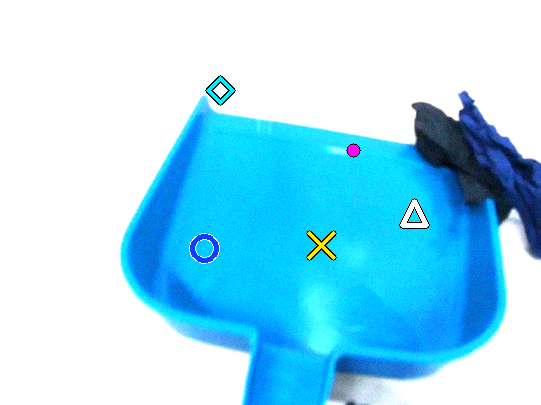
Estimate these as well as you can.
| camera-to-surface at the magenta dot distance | 17.9 cm. |
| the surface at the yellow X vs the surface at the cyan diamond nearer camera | The surface at the yellow X. |
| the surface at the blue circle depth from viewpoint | 14.9 cm. |
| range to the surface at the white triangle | 16.0 cm. |
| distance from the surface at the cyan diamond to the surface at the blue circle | 9.6 cm. |
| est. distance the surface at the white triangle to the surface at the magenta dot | 3.8 cm. |
